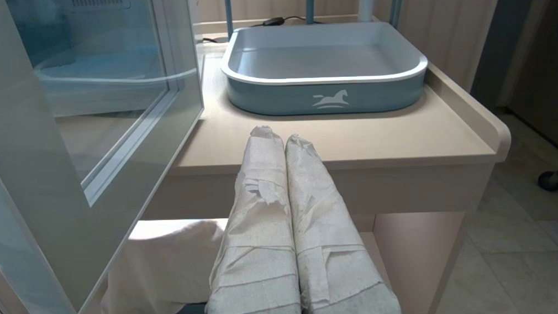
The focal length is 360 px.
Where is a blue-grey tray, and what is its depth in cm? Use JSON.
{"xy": [322, 69], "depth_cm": 73.4}
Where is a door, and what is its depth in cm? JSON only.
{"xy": [8, 153], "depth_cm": 20.4}
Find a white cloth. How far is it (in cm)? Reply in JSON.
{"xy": [163, 269], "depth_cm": 75.0}
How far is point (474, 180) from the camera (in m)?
0.495
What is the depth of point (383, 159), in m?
0.466
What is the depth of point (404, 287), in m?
0.791
